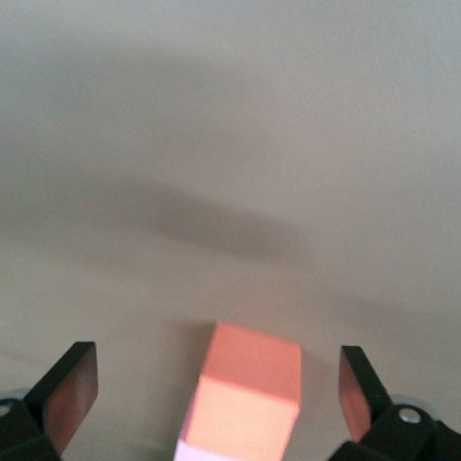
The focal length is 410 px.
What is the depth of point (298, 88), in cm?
23.2
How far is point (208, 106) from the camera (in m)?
0.244
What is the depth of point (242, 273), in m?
0.282
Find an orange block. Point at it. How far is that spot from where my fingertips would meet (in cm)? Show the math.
Where the fingertips would meet: at (219, 366), depth ≈ 16.4 cm
Orange block: at (247, 396), depth ≈ 23.8 cm
Forward = object depth - fingertip depth = 23.8 - 16.4 = 7.4 cm
Right of the fingertips ≈ 1.2 cm
Down from the fingertips ≈ 4.6 cm
Total distance = √(forward² + right² + down²) = √(7.4² + 1.2² + 4.6²) = 8.8 cm
